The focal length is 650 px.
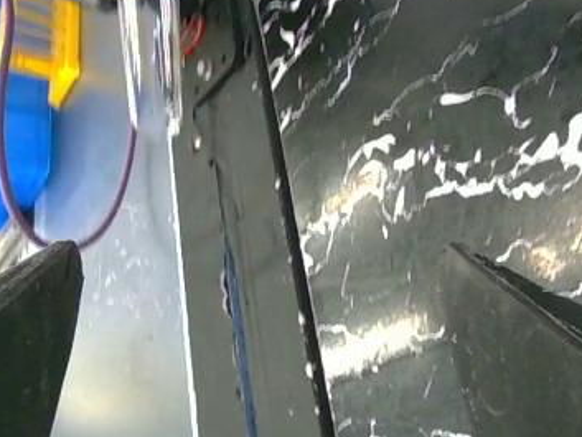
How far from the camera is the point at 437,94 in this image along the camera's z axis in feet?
0.996

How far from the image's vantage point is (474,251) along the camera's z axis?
0.909ft

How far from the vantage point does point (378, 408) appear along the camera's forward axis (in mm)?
310

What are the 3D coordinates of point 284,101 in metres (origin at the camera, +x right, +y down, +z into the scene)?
(-0.004, -0.075, 0.407)

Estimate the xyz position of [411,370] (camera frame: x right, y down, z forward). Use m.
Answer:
(0.054, 0.067, 0.297)

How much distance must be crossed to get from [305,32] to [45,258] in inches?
12.00

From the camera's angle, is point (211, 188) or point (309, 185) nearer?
point (309, 185)

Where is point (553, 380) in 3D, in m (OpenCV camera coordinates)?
(0.036, 0.022, 0.092)

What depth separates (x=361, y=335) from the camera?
12.75 inches

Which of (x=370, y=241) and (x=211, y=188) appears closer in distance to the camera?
(x=370, y=241)

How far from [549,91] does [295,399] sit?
0.204 meters

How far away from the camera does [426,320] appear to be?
0.293 meters

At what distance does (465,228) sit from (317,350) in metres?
0.113

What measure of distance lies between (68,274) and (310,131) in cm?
25.9

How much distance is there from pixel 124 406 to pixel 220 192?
20.6cm

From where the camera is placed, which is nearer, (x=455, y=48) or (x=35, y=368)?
(x=35, y=368)

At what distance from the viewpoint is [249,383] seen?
1.281 ft

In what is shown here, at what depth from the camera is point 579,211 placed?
0.241 meters

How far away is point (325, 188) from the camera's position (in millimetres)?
361

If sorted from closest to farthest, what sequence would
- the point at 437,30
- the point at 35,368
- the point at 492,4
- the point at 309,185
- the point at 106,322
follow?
the point at 35,368, the point at 492,4, the point at 437,30, the point at 309,185, the point at 106,322

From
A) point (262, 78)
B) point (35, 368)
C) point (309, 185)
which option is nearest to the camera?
point (35, 368)

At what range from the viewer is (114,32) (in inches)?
27.15
